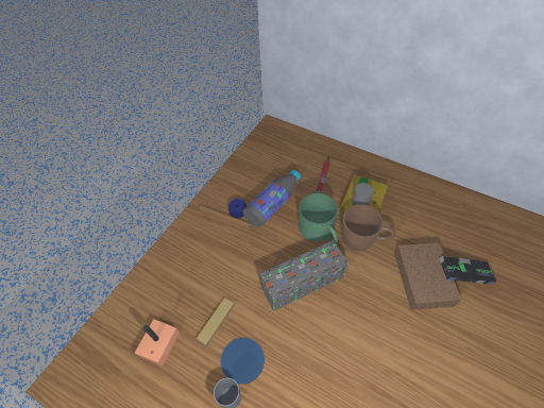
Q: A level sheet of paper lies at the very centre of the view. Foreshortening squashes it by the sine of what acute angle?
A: 54 degrees
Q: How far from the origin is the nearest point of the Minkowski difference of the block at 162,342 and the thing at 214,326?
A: 4.2 centimetres
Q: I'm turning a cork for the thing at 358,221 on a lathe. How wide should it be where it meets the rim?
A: 8.5 centimetres
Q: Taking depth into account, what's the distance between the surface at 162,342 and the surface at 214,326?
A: 10.6 centimetres
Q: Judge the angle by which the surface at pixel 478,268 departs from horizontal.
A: 20 degrees
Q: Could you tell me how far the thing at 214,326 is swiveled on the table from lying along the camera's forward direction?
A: 33 degrees
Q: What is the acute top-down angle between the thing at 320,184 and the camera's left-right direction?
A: 73 degrees
